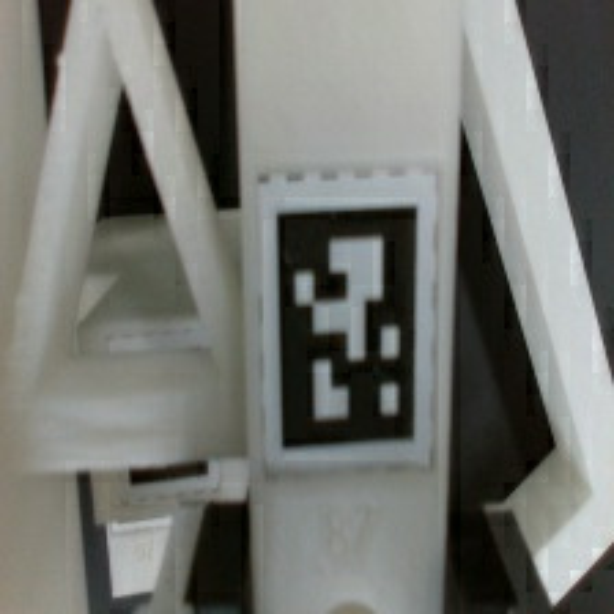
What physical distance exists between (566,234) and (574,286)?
0.014 meters

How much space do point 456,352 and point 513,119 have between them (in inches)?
2.82

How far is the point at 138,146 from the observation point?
19.8 cm

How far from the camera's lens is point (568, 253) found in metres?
0.192

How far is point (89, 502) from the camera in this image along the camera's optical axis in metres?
0.219

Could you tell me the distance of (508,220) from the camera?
19.7 cm

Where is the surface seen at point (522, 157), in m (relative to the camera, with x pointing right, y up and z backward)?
(0.090, 0.035, -0.185)

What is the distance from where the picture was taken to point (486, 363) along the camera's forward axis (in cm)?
22.5

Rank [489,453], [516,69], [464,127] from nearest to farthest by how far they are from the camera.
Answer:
[516,69] < [464,127] < [489,453]

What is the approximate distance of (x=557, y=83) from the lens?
208 millimetres

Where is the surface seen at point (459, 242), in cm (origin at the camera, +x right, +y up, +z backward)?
(7.3, 1.7, -21.5)

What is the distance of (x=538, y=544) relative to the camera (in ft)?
0.698

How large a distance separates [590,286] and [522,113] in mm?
80

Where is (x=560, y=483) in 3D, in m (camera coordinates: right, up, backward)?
(0.126, -0.052, -0.220)

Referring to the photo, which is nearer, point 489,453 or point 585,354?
point 585,354

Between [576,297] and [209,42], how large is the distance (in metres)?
0.176

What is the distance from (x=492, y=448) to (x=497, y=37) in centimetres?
12.0

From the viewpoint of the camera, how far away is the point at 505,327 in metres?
0.223

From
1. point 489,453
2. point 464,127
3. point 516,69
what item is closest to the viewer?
point 516,69

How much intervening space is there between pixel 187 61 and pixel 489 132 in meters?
0.133

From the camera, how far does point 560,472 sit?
223 millimetres

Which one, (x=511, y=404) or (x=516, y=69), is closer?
(x=516, y=69)

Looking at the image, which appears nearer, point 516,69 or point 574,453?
point 516,69
